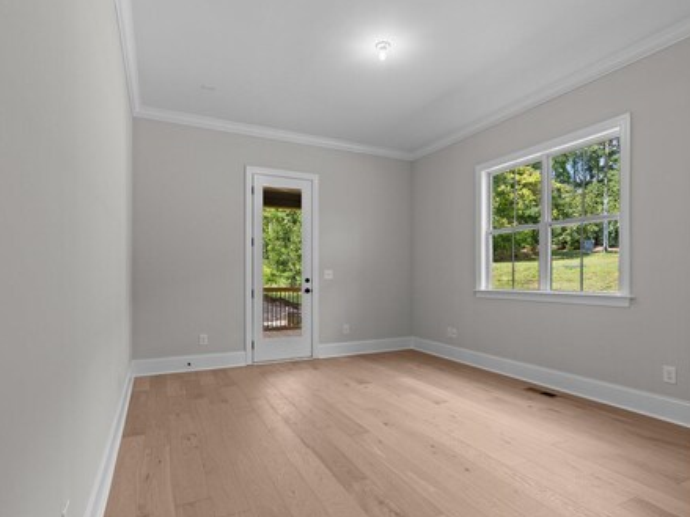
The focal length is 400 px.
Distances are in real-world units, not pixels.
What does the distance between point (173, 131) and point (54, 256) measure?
3.84m

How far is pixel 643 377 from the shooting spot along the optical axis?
3.00 metres

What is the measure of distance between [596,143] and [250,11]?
10.00 feet

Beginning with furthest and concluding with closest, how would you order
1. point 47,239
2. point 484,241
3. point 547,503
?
point 484,241, point 547,503, point 47,239

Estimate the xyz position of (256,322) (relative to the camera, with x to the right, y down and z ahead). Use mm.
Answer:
(-1069, 800, 4788)

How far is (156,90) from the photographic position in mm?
3953

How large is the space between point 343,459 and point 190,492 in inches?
32.4

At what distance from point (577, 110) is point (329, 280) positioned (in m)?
3.26

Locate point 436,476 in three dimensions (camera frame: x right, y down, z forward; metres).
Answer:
(0.48, 1.16, 2.03)

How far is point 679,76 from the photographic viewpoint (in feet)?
9.65

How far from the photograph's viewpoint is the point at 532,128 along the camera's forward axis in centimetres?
408

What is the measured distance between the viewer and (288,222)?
200 inches

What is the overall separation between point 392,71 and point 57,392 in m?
3.46

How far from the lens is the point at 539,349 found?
384 cm

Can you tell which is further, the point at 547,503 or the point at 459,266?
the point at 459,266

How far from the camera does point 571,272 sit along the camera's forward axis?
371cm

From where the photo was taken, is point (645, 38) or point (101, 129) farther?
point (645, 38)

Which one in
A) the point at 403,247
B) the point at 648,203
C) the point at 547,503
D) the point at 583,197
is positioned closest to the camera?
the point at 547,503

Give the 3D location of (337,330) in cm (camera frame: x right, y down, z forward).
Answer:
(-11, 99, 527)

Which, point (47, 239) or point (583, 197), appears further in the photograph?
point (583, 197)

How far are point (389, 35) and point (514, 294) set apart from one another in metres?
2.74

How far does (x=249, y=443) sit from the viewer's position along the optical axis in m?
2.46

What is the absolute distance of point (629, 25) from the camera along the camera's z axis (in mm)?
2939
